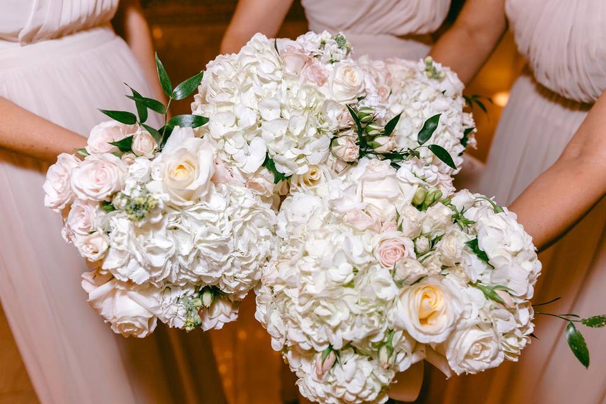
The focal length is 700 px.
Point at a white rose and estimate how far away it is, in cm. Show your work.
Pixel: (121, 303)
Opposite edges: (82, 276), (154, 328)
Size in the image = √((154 - 82)² + (328 - 276)²) = 89 px
Real size ≈ 9.7 cm
Depth = focal length × real size / size in the image = 700 × 9.7 / 89 = 76.3 cm
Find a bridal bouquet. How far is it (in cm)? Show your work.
Pixel: (160, 221)
Opposite edges: (101, 123), (222, 326)
Size in the image = √((222 - 101)² + (326 - 123)²) = 236 px
Real size ≈ 24.4 cm
Depth = focal length × real size / size in the image = 700 × 24.4 / 236 = 72.4 cm
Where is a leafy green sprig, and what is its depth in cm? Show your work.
Pixel: (377, 131)
Opposite edges: (356, 129), (452, 158)
Size in the image = √((452 - 356)² + (158 - 129)²) = 100 px
Real size ≈ 11.6 cm
Depth = focal length × real size / size in the image = 700 × 11.6 / 100 = 81.2 cm
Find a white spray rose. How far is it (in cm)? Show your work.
Pixel: (98, 177)
Opposite edges: (72, 189), (125, 164)
Size in the image = √((125 - 72)² + (189 - 164)²) = 59 px
Real size ≈ 5.8 cm
Depth = focal length × real size / size in the image = 700 × 5.8 / 59 = 68.8 cm
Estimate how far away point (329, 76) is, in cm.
79.7
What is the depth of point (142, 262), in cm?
70.5
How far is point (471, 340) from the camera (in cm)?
66.3
